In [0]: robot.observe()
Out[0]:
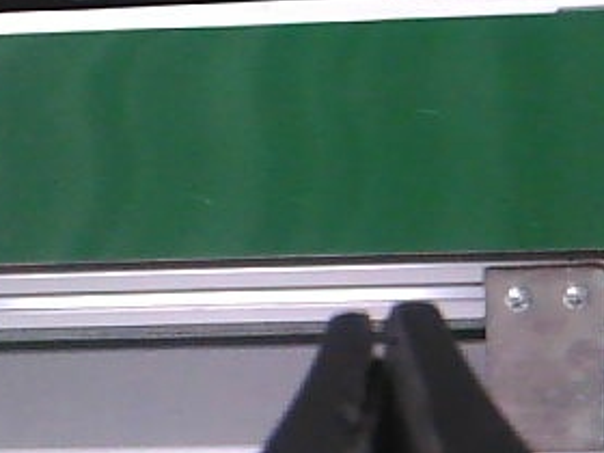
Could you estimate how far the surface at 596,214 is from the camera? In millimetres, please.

Roughly 299 millimeters.

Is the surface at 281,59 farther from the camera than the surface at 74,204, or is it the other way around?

The surface at 281,59.

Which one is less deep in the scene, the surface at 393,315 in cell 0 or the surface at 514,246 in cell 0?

The surface at 393,315 in cell 0.

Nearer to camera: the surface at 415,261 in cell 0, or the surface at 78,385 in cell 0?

The surface at 415,261 in cell 0.

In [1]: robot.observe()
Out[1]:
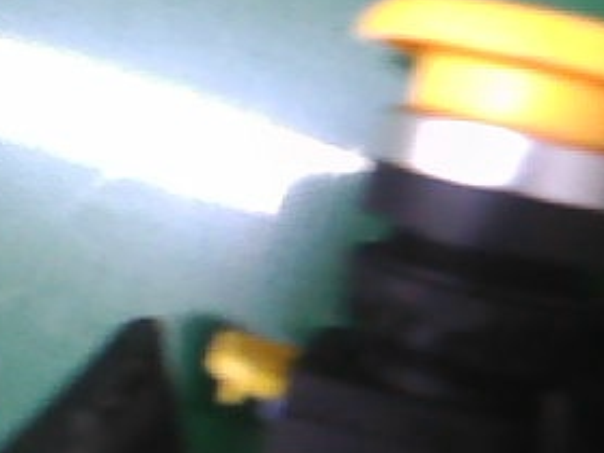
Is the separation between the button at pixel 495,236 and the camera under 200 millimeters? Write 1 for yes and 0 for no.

1

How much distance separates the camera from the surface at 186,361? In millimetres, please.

Roughly 137 millimeters.

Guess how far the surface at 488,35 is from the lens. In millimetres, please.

Roughly 101 millimeters.

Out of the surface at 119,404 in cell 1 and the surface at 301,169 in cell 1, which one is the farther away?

The surface at 301,169 in cell 1.

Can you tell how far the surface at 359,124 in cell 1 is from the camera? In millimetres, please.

Roughly 134 millimeters.

